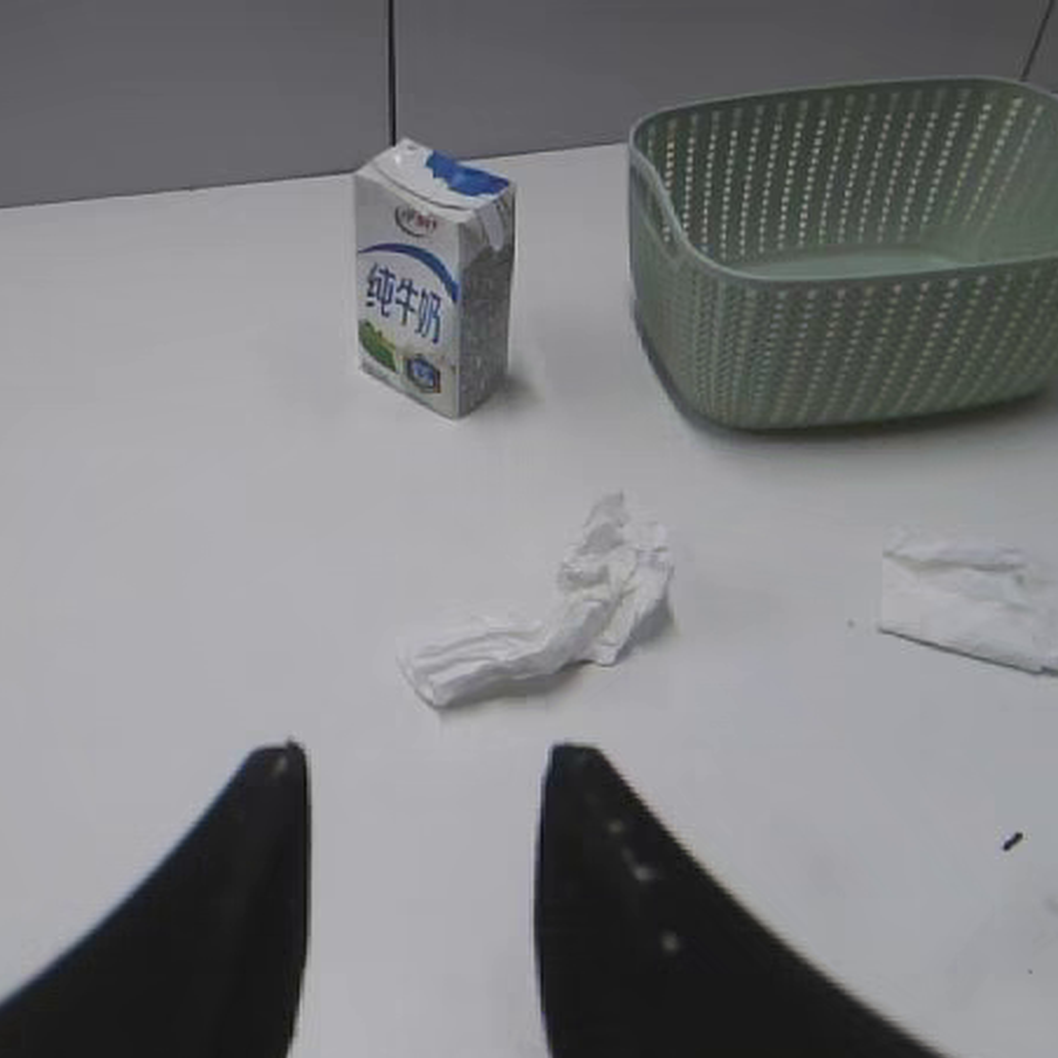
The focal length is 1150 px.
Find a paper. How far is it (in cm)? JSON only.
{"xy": [616, 567], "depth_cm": 43.9}
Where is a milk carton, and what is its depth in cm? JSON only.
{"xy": [434, 221], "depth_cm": 46.2}
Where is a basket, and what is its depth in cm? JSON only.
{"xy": [876, 251], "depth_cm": 62.8}
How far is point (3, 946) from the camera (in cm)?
35.8
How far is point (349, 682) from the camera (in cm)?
42.9
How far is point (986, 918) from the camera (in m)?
0.360
